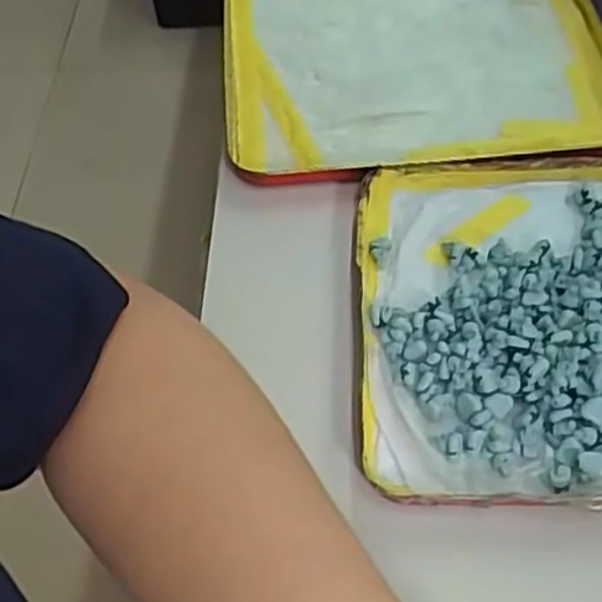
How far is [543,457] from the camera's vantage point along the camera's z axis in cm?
33.9

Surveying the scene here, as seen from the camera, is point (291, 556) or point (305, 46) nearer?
point (291, 556)

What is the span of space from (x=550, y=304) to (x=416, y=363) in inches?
2.79

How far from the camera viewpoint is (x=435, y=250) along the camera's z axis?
42.3 cm

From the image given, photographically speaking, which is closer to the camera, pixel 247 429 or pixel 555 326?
pixel 247 429

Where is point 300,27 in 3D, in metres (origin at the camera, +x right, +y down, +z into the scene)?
(0.000, -0.184, 0.560)

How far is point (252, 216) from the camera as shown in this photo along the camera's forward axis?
19.96 inches

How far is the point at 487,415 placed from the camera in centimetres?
35.2

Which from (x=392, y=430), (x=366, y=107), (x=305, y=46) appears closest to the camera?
(x=392, y=430)

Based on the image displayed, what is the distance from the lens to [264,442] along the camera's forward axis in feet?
0.952

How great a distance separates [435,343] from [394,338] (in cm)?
1.9

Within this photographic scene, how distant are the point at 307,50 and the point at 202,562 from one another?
406 millimetres

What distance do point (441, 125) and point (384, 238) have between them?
131 millimetres

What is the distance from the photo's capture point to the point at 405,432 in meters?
0.354

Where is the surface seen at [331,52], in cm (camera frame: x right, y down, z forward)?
(2.1, -16.8, 56.2)

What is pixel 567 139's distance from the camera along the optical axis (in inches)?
18.21

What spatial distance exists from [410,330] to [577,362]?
0.076 m

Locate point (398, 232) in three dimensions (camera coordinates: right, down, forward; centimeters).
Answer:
(5.2, -3.6, 43.4)

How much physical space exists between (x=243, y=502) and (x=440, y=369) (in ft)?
0.436

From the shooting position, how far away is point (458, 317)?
38.6 centimetres

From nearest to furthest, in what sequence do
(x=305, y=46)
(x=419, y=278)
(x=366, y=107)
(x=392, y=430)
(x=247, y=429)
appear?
(x=247, y=429) < (x=392, y=430) < (x=419, y=278) < (x=366, y=107) < (x=305, y=46)

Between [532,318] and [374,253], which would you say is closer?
[532,318]

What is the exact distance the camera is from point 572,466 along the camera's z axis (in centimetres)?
33.2
